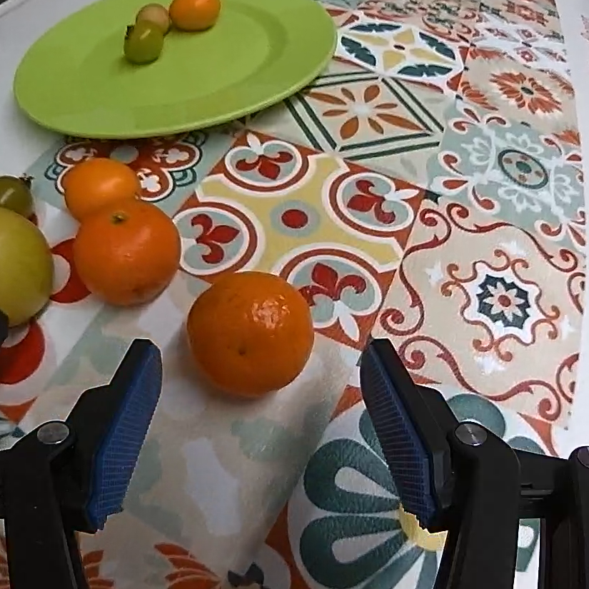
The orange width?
roughly 3.9 cm

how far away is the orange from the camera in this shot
About 12.6 cm.

